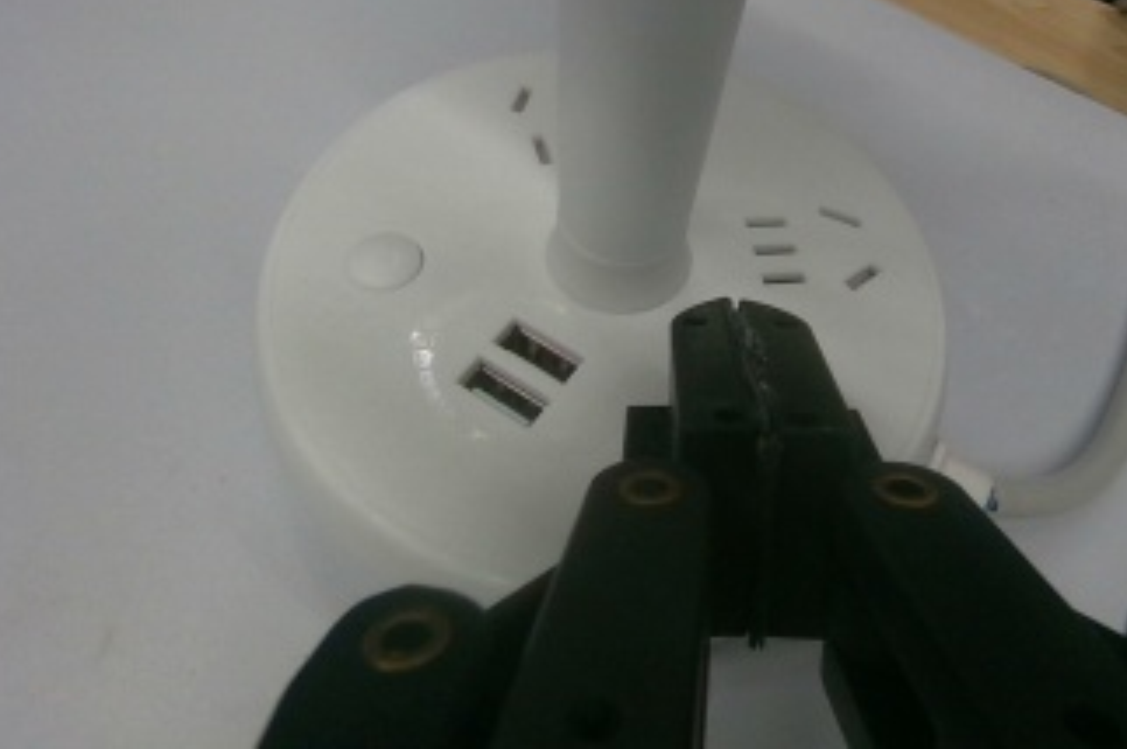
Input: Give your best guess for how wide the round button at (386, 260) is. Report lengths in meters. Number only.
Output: 0.012
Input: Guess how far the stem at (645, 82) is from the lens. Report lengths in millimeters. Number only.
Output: 88
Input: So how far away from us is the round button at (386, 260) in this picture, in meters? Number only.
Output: 0.124
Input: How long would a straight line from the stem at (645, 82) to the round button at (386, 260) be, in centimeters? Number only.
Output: 5.9
